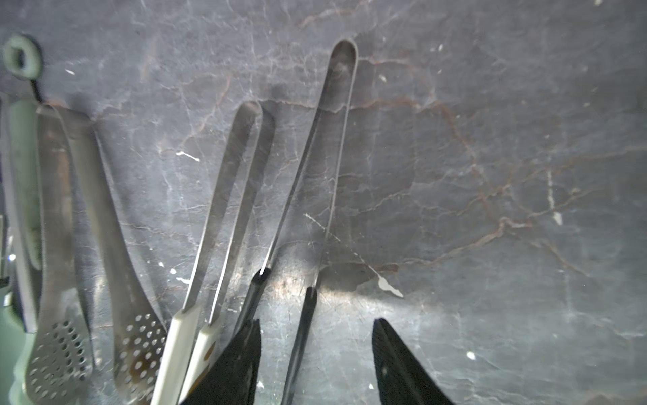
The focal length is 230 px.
Question: How far is pixel (428, 392) located from pixel (216, 234)? [millimeters]
Answer: 123

Question: Pixel (157, 246) — depth? [millimeters]
Answer: 146

Question: whether pixel (206, 378) is farther from the viewer than pixel (471, 76)
Answer: No

Question: Which has the larger depth value, pixel (294, 313) or pixel (428, 392)?
Answer: pixel (294, 313)

Question: What's the depth to pixel (131, 18)? [millimeters]
Answer: 130

Question: Does pixel (216, 234) sit beyond the 300 millimetres mark from the camera?
Answer: No

